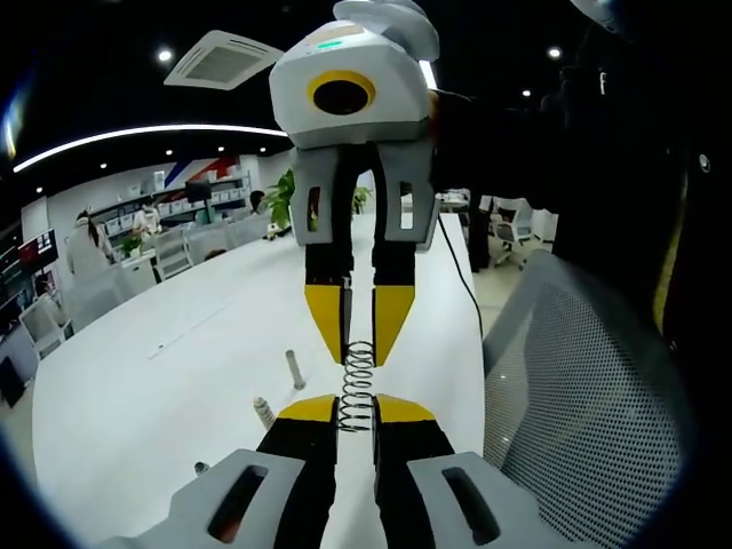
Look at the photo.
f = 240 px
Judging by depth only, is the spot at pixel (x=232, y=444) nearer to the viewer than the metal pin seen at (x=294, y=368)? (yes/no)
Yes.
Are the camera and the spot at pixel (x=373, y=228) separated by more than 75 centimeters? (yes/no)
Yes.
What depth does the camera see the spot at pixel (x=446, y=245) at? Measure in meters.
0.899 meters.
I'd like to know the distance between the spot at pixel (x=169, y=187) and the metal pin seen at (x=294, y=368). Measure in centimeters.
613.2 centimeters.
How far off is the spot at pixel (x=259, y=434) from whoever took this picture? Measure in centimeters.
22.0 centimeters.
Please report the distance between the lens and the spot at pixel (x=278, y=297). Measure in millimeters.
571 millimeters.
